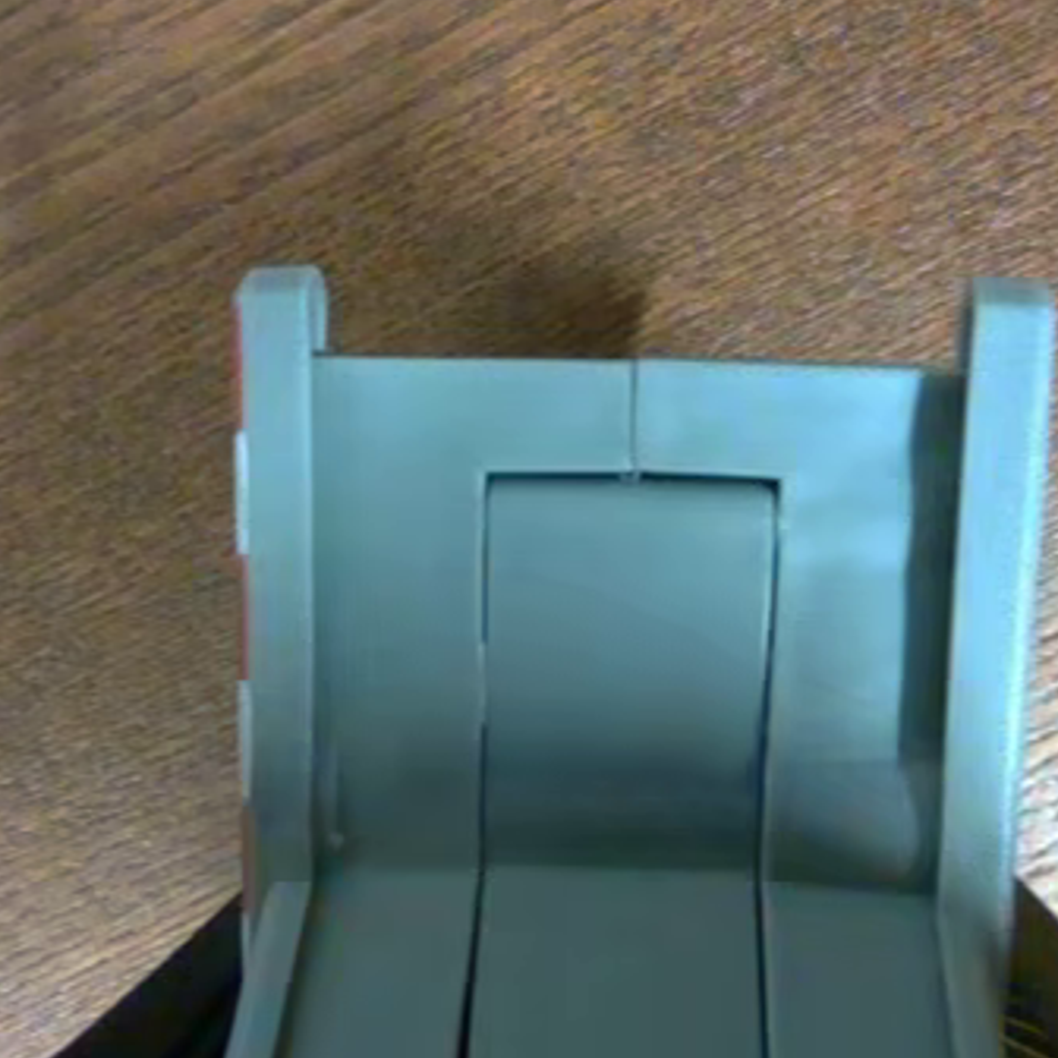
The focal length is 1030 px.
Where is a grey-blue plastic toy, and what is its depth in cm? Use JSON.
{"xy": [640, 584], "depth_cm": 7.1}
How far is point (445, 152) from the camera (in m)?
0.121
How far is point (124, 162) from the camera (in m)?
0.123
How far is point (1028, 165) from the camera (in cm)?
11.7
